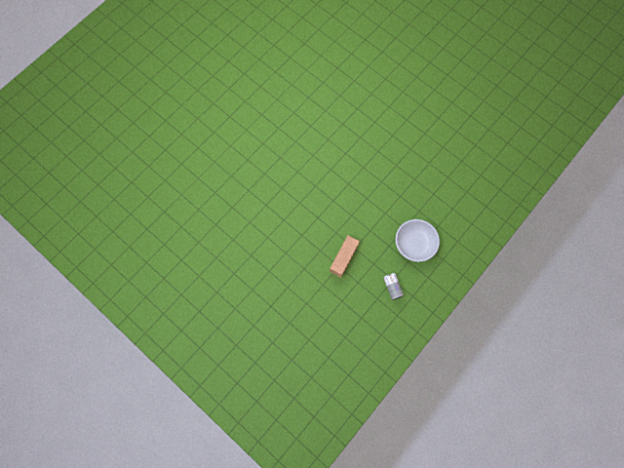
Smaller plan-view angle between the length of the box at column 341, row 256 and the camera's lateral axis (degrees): 62 degrees
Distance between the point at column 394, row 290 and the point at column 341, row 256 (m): 0.126 m
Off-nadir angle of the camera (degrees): 16 degrees
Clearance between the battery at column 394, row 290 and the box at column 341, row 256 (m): 0.078 m
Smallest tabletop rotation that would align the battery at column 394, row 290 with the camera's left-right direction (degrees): 71 degrees
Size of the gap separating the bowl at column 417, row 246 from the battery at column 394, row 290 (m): 0.039 m
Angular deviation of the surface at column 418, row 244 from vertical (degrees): 90 degrees
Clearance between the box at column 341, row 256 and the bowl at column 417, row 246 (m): 0.076 m
